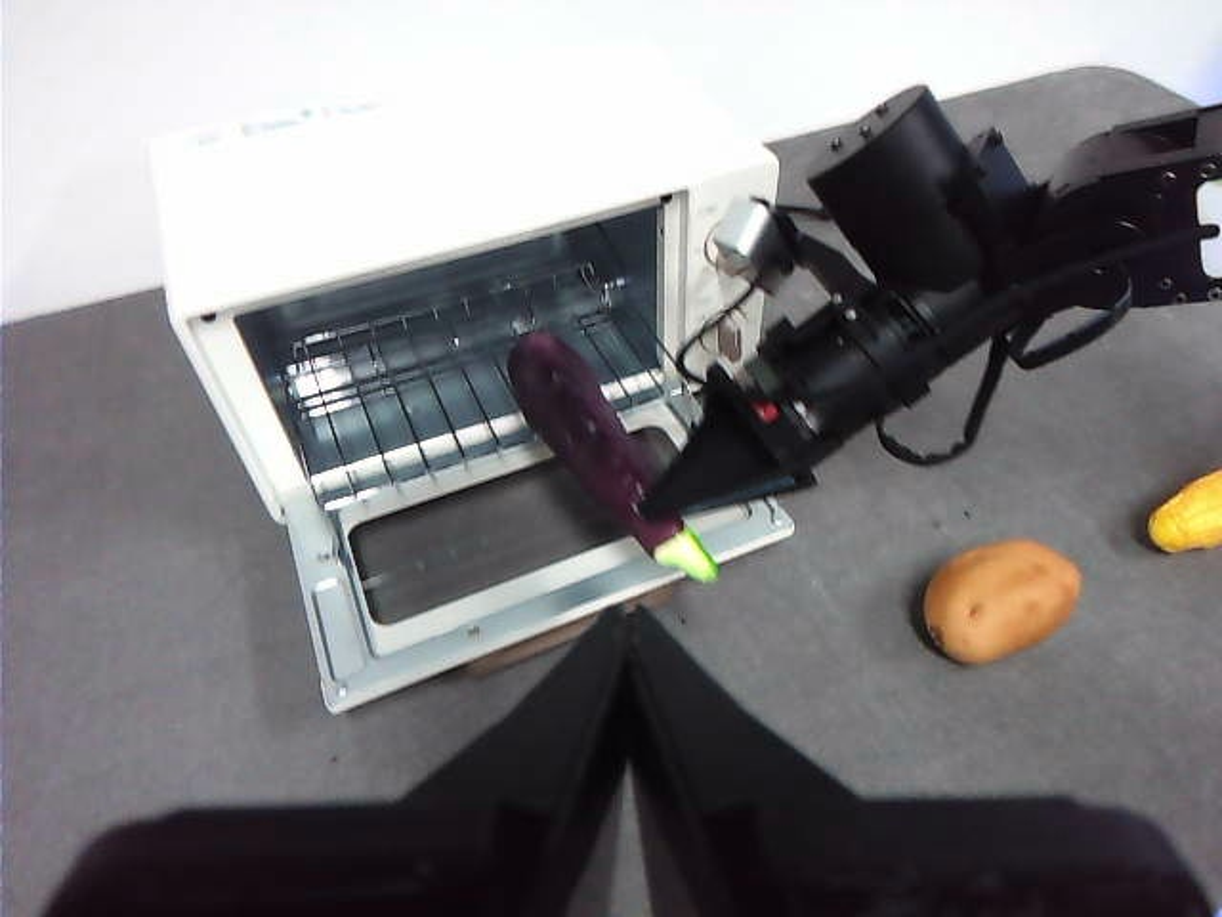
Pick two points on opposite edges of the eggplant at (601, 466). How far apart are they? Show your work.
Real size ≈ 4.2 cm
Edge pixels: (579, 481), (639, 443)
Size in pixels = sqrt((639 - 579)^2 + (481 - 443)^2) = 71 px
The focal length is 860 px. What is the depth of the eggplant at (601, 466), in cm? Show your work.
Distance from the camera = focal length * real size / size in pixels = 860 * 4.2 / 71 = 50.9 cm
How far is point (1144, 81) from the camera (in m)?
1.033
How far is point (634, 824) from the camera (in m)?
0.462
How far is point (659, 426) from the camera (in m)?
0.614
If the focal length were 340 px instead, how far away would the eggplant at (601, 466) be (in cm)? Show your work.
Distance from the camera = focal length * real size / size in pixels = 340 * 4.2 / 71 = 20.1 cm
